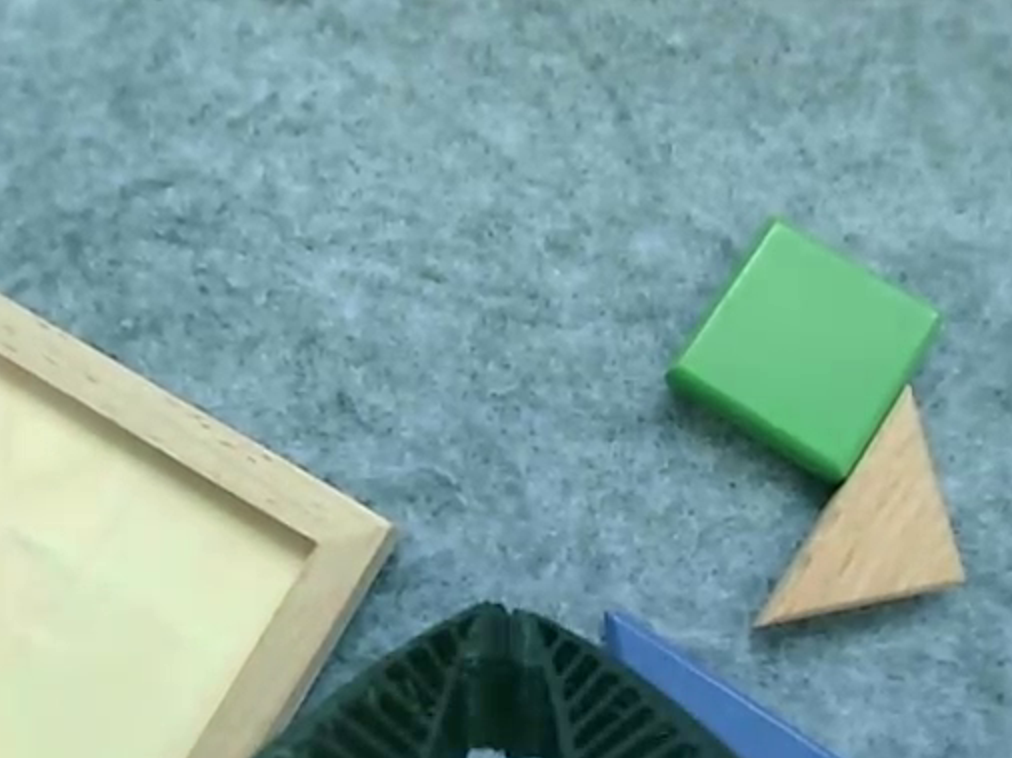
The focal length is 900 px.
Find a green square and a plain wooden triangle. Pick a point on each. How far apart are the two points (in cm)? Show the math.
Green square: at (813, 345), depth ≈ 15.7 cm
Plain wooden triangle: at (879, 545), depth ≈ 15.0 cm
Offset in the image plane ≈ 3.5 cm
Depth offset = 15.7 - 15.0 = 0.7 cm
Total distance = √(offset in the image plane² + depth offset²) = √(3.5² + 0.7²) = 3.6 cm
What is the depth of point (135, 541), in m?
0.163
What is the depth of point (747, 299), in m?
0.159
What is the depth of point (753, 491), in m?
0.162
